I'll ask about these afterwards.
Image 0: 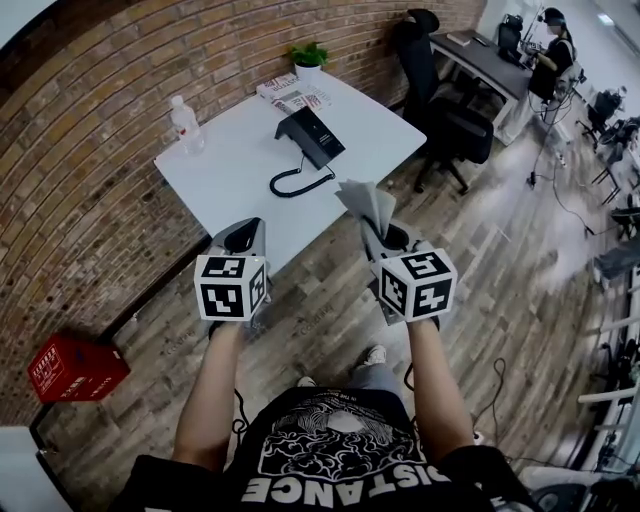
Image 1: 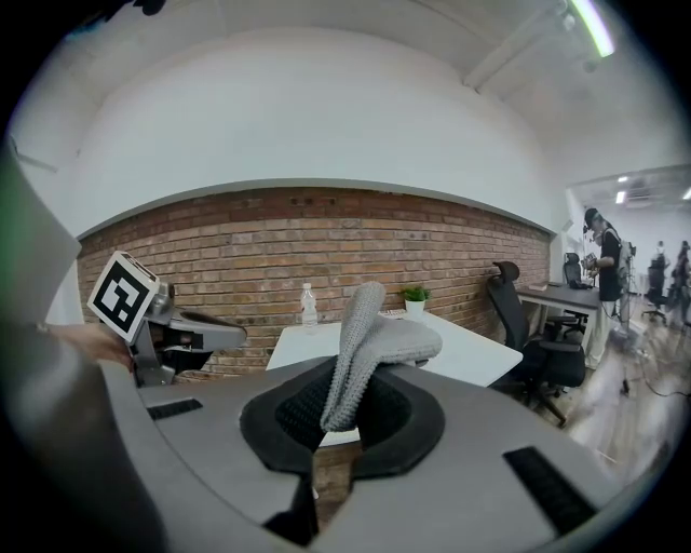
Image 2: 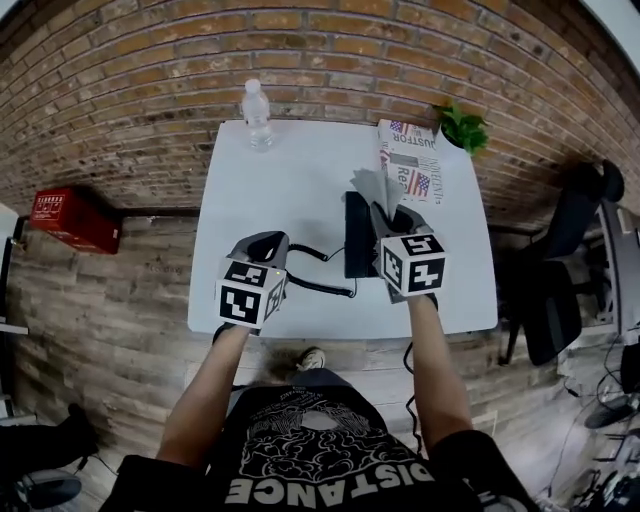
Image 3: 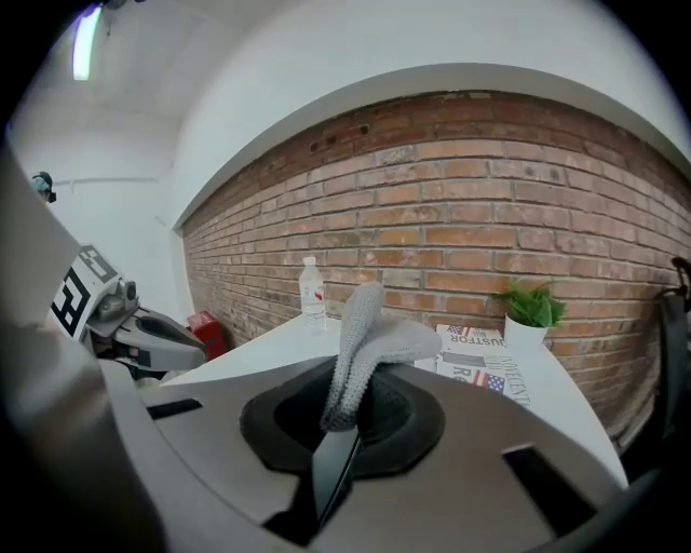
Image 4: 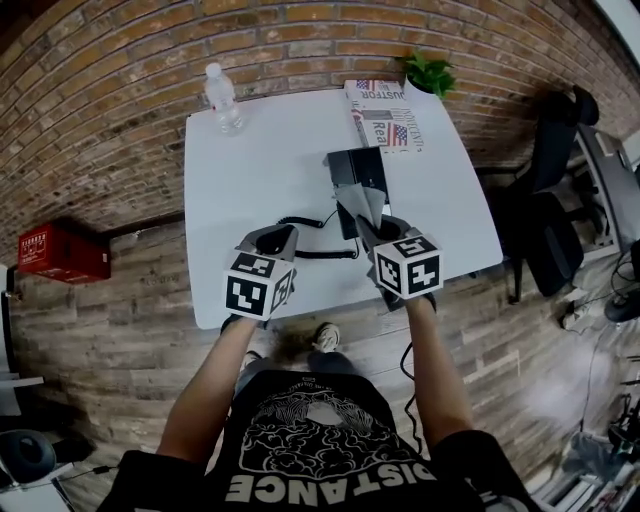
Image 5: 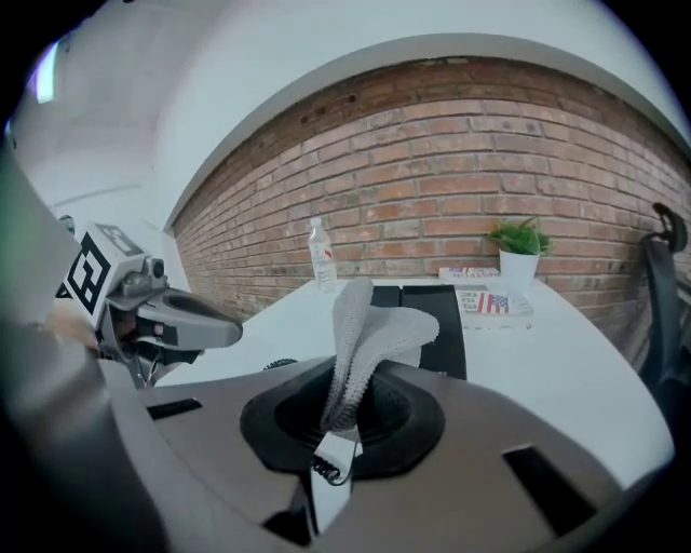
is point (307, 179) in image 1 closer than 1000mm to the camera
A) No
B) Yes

B) Yes

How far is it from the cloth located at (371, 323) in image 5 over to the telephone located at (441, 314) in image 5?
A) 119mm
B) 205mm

A) 119mm

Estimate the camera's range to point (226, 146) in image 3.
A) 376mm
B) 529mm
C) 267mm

B) 529mm

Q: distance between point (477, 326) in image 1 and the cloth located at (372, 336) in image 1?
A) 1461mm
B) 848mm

A) 1461mm

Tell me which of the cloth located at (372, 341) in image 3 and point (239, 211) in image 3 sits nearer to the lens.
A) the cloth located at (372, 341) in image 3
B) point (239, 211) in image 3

A) the cloth located at (372, 341) in image 3

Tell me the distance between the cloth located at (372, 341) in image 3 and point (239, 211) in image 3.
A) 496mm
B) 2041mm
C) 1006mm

C) 1006mm

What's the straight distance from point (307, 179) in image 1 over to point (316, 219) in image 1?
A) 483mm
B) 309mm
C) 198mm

C) 198mm

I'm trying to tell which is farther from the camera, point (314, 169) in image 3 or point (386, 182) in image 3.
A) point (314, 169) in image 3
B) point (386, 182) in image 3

A) point (314, 169) in image 3

